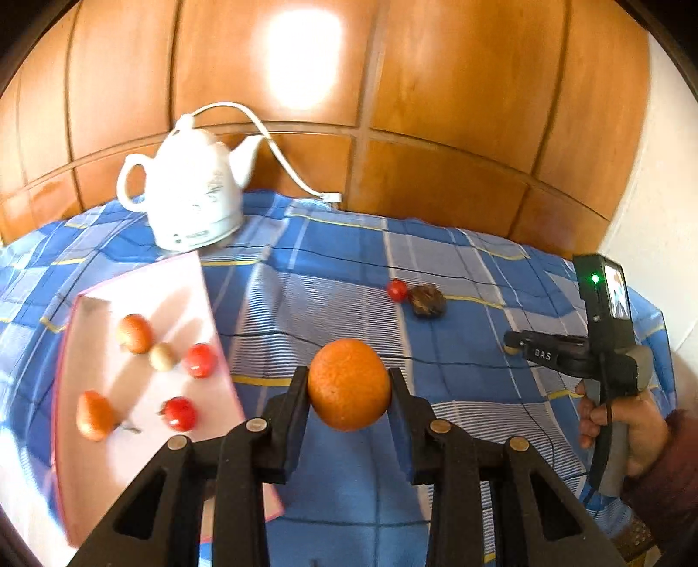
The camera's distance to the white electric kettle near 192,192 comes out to 280 mm.
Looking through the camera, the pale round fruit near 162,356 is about 192 mm away.
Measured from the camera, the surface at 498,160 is 426 mm away.
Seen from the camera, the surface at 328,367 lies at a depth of 108 mm.
